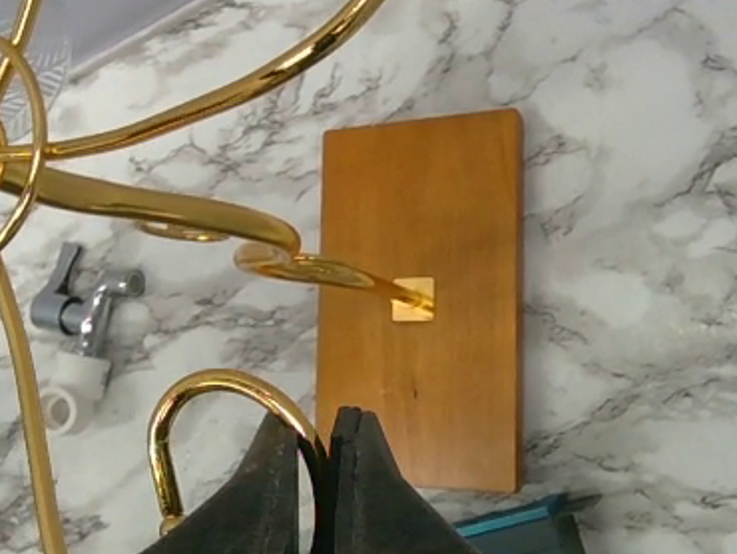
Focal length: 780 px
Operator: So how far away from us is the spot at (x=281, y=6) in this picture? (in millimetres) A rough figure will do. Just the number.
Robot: 534
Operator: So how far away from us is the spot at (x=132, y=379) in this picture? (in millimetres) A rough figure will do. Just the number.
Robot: 555
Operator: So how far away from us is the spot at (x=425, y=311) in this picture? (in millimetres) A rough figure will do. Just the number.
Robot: 451
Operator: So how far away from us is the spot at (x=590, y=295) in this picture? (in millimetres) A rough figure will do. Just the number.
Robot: 436
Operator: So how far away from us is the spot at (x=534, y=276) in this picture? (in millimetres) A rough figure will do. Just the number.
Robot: 450
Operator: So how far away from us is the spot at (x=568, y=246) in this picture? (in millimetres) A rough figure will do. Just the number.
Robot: 444
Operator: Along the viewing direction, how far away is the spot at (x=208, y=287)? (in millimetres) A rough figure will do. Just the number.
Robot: 537
